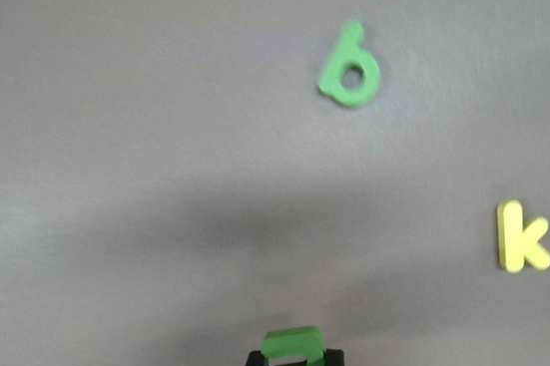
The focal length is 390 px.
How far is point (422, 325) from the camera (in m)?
0.196
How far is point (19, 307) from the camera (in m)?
0.194
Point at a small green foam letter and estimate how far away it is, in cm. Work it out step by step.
Location: (349, 56)
Edge pixels: (331, 53), (379, 77)
Span in the image = √((379 − 331)² + (77 − 53)²) = 54 px
True span ≈ 2.3 cm
Distance from the camera = focal length × true span / span in the image = 390 × 2.3 / 54 = 16.6 cm
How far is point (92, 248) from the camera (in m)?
0.189
